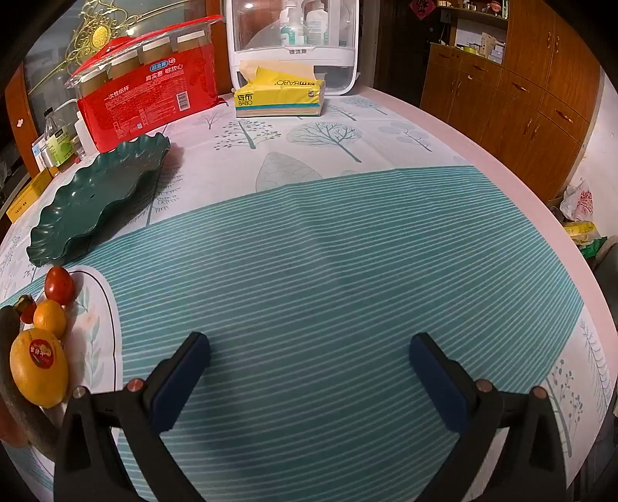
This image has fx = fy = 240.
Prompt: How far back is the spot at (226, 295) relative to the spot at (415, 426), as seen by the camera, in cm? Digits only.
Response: 4.4

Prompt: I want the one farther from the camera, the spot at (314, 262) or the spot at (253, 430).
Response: spot at (314, 262)

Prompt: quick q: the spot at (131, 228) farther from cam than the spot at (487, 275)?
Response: yes

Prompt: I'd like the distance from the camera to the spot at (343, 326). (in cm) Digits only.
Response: 12.1

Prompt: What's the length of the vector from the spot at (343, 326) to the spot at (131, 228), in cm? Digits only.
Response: 19.5

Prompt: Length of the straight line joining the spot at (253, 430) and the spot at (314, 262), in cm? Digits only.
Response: 10.1

